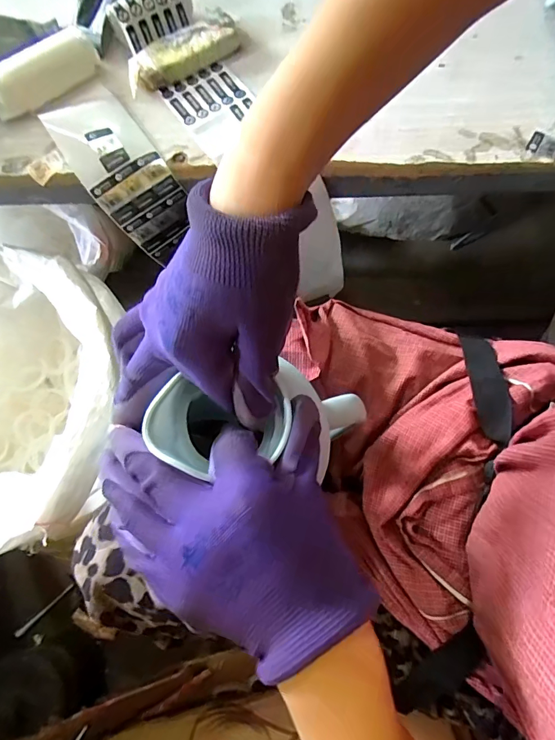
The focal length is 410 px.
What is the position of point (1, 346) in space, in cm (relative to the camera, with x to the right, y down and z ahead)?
(-44.3, -3.8, 65.6)

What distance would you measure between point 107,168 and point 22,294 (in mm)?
222

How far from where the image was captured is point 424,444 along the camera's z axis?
41.1 centimetres

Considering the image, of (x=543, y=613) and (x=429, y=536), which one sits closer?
(x=543, y=613)

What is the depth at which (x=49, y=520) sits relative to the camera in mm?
462

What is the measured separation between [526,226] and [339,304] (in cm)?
83.3

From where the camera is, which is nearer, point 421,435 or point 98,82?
point 421,435

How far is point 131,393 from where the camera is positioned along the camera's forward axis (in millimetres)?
244

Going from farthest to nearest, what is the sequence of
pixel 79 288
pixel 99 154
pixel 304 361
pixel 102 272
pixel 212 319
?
pixel 102 272 → pixel 79 288 → pixel 99 154 → pixel 304 361 → pixel 212 319

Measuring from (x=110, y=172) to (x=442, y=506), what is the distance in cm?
52.6

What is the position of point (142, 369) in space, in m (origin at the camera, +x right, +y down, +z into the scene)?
(-0.078, 0.000, 0.237)

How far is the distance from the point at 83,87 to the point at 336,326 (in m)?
0.459

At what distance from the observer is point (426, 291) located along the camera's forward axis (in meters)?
0.978

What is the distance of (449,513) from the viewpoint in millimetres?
383

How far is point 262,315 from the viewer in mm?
207

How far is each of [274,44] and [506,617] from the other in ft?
2.205

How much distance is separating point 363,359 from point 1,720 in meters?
0.753

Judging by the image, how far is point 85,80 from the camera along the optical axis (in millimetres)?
539

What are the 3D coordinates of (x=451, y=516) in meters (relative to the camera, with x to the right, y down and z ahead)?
(0.163, 0.138, 0.383)

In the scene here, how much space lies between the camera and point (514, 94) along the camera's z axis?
50.6 cm

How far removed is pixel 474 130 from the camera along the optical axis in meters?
0.487

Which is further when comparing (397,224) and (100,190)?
(397,224)

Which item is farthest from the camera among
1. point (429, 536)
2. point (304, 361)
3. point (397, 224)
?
point (397, 224)
